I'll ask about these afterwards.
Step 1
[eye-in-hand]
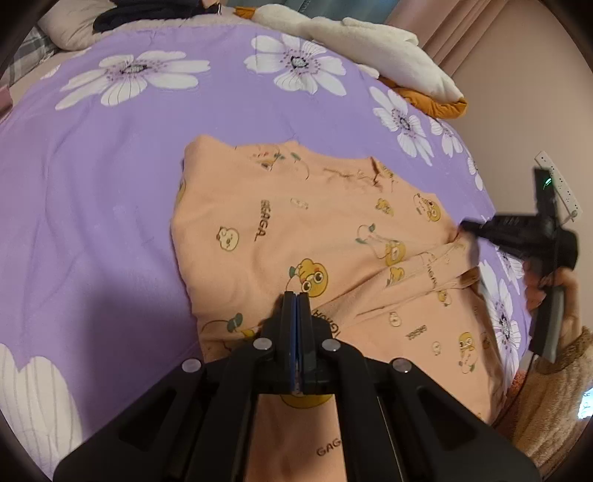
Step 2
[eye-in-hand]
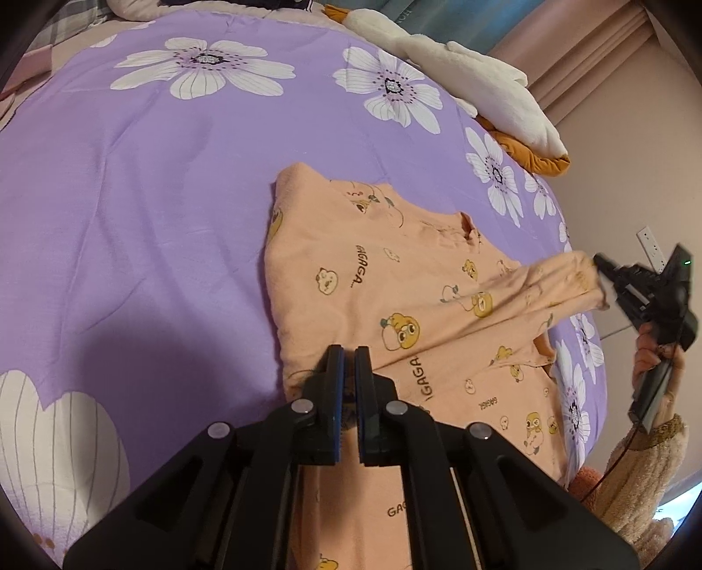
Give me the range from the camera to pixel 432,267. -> 0.201 m
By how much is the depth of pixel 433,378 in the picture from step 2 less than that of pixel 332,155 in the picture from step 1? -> 0.101 m
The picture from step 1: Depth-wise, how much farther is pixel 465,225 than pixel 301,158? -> 0.043 m
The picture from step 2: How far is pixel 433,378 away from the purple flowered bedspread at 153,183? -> 0.198 m
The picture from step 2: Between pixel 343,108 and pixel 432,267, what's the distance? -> 0.251 m
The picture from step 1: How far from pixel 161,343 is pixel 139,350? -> 0.012 m
